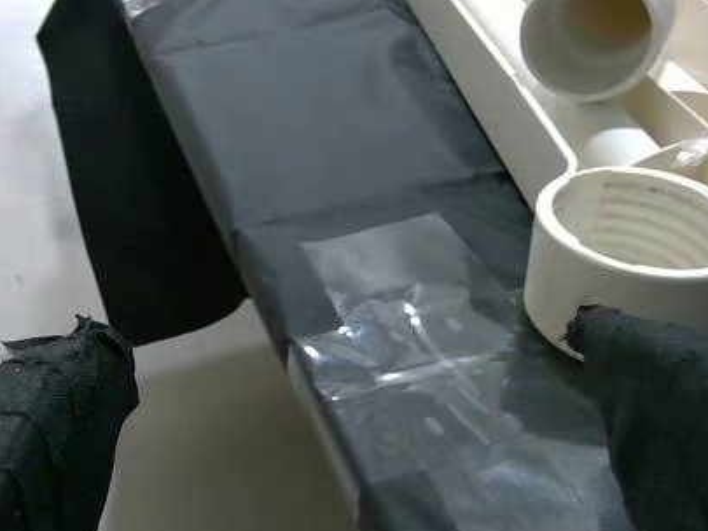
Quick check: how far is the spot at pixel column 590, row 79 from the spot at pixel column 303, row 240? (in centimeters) 12.2 centimeters or so.
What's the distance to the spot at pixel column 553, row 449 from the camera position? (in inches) The spot at pixel column 553, row 449 sits about 7.1 inches away.
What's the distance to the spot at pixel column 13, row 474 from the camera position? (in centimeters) 6.5 centimeters from the camera.
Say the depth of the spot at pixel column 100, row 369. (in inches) Approximately 3.5 inches.
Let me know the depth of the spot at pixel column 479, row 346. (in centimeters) 21.0 centimeters from the camera.
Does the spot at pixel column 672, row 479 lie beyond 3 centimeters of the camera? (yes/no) Yes.
